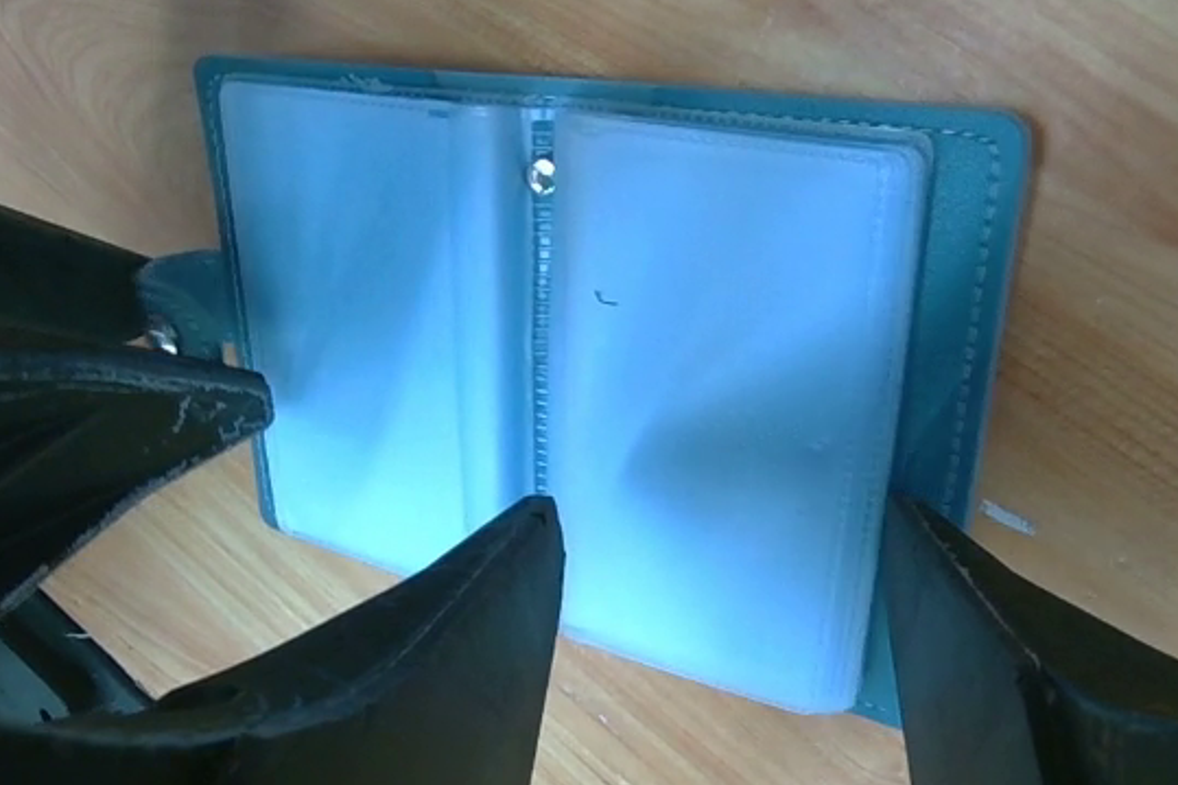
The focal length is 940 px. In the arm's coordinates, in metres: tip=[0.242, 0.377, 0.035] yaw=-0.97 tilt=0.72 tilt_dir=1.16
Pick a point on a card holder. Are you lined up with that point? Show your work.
Card holder: pixel (617, 329)
Going straight down, the gripper lands at: (717, 499)
Gap right in the image ~ -0.017 m
Gap up in the image ~ 0.028 m
Image right, in the arm's axes = (cos(yaw), sin(yaw)) = (cos(-0.97), sin(-0.97)) = (0.565, -0.825)
Image up, in the arm's axes = (-sin(yaw), cos(yaw)) = (0.825, 0.565)
Move = gap right * image right + gap up * image up = -0.017 * (0.565, -0.825) + 0.028 * (0.825, 0.565) = (0.013, 0.030) m
New position = tip + move = (0.242, 0.377) + (0.013, 0.030) = (0.255, 0.407) m
Length of the move = sqrt(0.013**2 + 0.030**2) = 0.033 m
Lined up (within 0.02 m)? 0.033 >= 0.02, so no
